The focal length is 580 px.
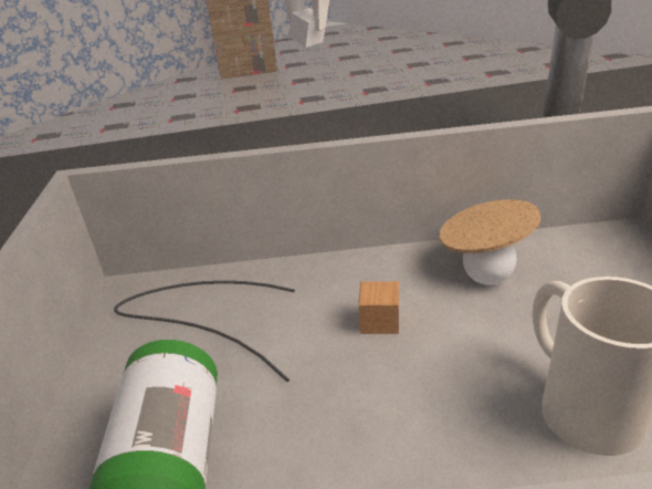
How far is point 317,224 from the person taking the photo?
0.593m

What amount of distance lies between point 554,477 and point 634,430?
59 mm

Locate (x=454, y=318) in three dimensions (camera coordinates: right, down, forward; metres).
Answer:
(0.113, 0.065, 0.505)

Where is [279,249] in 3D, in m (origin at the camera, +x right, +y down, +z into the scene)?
(-0.049, 0.005, 0.606)

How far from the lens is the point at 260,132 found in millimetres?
927

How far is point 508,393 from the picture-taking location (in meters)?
0.428

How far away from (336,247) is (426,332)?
15.7 centimetres

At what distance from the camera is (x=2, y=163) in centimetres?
90.8

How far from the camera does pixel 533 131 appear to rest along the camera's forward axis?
1.827 ft

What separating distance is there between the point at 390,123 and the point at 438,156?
363mm

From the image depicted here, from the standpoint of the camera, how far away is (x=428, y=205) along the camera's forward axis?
0.591 metres

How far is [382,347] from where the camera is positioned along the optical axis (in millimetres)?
481

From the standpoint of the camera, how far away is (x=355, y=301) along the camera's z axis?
53.7 cm
